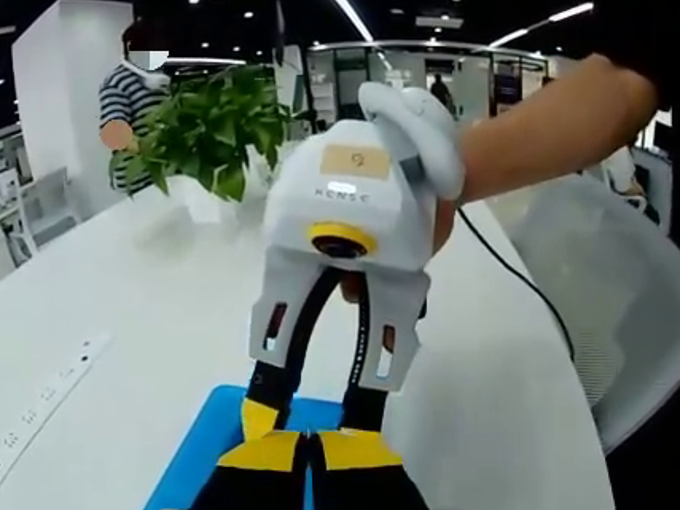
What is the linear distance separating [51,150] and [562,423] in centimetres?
357.1

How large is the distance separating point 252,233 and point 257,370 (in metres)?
0.512

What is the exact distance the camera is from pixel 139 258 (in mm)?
586

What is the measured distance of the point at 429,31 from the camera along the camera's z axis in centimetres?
471.4

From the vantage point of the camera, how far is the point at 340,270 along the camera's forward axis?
0.180 m

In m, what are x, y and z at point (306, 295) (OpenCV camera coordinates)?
(-0.018, 0.021, 0.176)

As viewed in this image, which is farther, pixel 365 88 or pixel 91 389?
pixel 91 389

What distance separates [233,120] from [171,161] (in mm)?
149

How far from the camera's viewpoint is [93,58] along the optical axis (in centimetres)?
211.5

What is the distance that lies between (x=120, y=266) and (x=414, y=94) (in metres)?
0.642

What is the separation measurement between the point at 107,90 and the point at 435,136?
157.4 cm

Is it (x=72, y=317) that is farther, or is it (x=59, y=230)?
(x=59, y=230)

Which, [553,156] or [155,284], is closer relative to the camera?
[553,156]

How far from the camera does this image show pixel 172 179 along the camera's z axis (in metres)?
0.626

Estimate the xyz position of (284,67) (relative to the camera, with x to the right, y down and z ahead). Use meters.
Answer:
(-0.325, -1.202, 1.891)

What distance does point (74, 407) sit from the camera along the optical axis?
259 millimetres

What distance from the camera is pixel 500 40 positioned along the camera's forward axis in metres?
4.550

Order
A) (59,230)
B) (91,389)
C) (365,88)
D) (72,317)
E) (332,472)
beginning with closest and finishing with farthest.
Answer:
(332,472) < (365,88) < (91,389) < (72,317) < (59,230)

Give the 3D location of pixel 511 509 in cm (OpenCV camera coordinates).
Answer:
(13.8, 18.6, 17.5)

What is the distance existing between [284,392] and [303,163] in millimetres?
114

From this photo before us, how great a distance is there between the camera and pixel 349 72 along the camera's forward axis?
544.7 centimetres

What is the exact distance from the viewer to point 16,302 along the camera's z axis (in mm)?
454

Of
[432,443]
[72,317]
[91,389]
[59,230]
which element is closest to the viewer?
[432,443]
